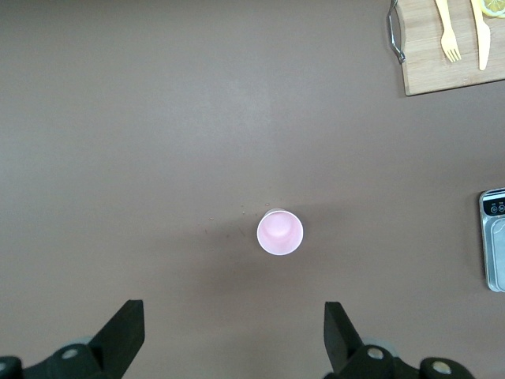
the pink cup distance to camera: 58.7 cm.
the pink cup est. width: 8.7 cm.
